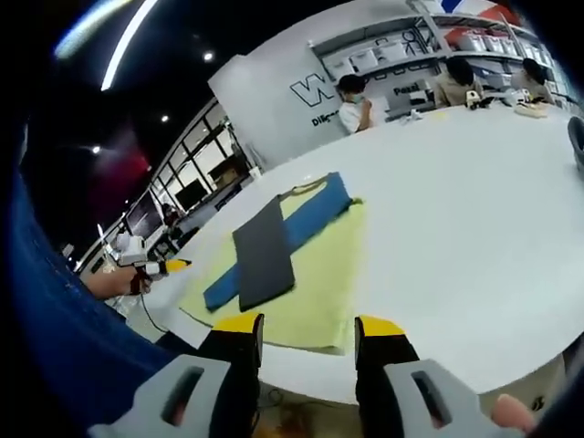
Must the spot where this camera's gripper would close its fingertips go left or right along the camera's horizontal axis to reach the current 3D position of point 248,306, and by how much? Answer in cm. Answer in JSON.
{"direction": "left", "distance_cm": 8.6}

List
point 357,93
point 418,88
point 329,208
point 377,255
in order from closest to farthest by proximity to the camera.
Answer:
point 377,255
point 329,208
point 357,93
point 418,88

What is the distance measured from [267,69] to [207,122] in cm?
207.5

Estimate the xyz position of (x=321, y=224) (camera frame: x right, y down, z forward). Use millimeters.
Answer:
(30, -6, 319)

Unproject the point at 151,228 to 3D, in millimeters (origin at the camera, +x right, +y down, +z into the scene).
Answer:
(-853, 1, 829)

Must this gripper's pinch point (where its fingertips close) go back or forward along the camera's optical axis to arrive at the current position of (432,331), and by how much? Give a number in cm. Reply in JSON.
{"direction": "back", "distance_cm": 2.1}

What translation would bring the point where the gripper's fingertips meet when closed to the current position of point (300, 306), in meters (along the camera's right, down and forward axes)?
(-0.014, 0.031, 0.073)

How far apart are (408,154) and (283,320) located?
452 mm

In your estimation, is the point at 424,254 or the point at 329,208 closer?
the point at 424,254

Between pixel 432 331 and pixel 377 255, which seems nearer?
pixel 432 331

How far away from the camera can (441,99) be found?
104.1cm

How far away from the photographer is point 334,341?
142 mm

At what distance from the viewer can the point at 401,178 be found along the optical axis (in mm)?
324

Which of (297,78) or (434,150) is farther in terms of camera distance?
(297,78)

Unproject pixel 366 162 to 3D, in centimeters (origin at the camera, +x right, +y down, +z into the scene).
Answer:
(17.5, -18.2, 49.3)

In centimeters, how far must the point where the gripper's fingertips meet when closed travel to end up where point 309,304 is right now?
7.3

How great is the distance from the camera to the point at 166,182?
4.568m

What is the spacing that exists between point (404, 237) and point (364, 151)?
495 mm

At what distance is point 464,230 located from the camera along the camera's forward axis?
15.8cm

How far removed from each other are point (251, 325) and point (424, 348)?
4.82 inches

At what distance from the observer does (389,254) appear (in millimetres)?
199

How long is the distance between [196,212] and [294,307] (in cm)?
280.0

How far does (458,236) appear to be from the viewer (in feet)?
0.518

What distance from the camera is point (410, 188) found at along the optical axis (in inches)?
11.14

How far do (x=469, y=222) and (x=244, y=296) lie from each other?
315 millimetres

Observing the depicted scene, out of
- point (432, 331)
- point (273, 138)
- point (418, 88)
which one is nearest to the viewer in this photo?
point (432, 331)

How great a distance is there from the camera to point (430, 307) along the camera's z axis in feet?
0.405
